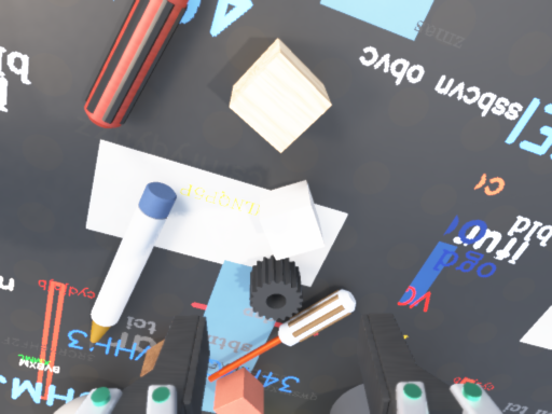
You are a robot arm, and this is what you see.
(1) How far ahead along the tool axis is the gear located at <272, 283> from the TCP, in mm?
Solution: 82
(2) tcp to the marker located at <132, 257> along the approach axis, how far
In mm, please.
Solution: 87
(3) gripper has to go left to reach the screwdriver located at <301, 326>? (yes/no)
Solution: no
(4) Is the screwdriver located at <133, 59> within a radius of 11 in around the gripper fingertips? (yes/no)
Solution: yes
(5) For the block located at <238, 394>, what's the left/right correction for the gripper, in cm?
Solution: left 2.6
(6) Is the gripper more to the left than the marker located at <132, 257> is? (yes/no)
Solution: no
